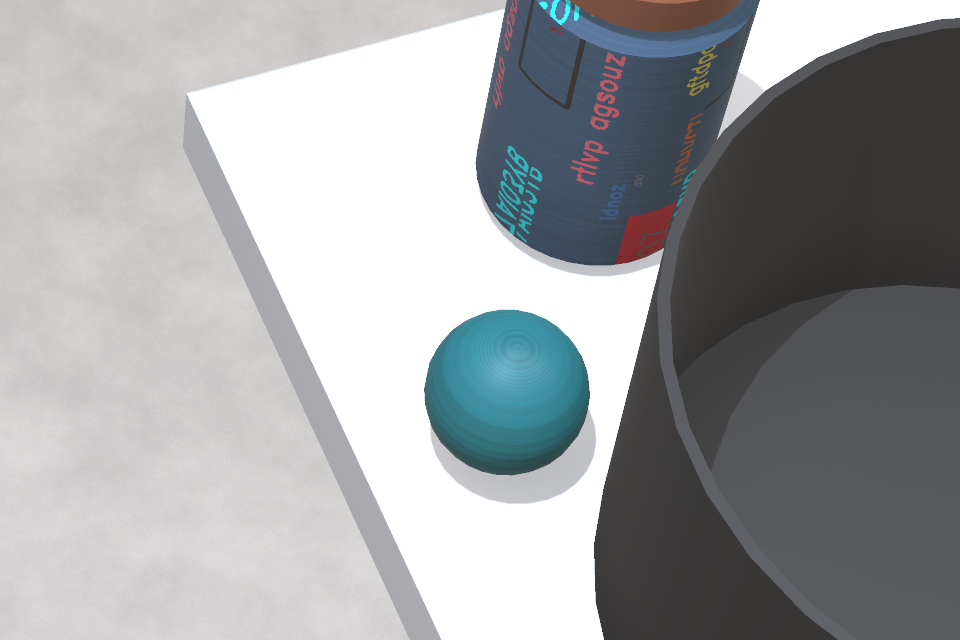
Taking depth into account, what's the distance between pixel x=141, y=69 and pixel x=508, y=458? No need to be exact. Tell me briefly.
Somewhere around 1.0m.
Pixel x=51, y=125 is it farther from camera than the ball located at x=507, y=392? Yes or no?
yes
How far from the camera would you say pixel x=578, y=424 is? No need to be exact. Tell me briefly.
0.8m from the camera.
